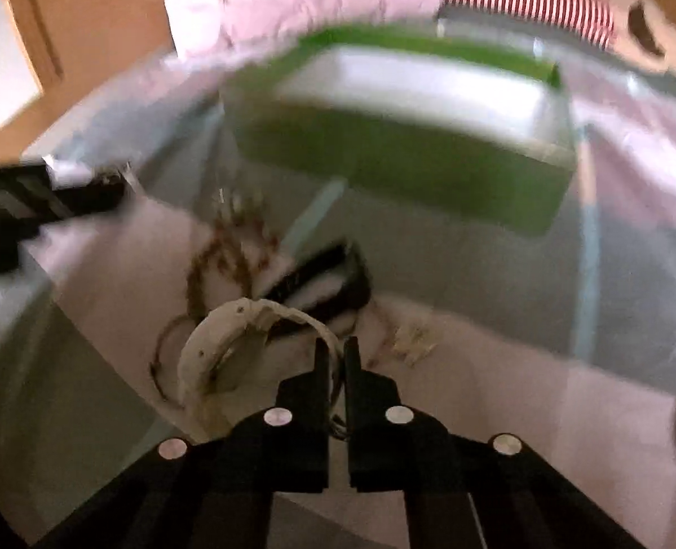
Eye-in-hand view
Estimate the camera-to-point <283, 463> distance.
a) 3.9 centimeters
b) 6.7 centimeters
b
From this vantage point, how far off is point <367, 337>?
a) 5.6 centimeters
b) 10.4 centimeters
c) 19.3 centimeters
c
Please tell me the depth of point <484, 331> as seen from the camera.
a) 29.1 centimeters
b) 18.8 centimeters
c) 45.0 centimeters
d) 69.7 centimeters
b
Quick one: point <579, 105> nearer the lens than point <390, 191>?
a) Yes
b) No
b
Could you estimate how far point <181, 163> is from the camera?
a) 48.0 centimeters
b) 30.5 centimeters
b
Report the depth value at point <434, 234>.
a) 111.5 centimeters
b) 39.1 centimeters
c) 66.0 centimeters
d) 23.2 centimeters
d
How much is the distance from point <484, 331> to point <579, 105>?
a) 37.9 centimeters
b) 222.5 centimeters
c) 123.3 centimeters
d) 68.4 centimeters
a
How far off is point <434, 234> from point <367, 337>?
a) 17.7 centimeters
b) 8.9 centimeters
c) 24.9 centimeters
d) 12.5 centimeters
b
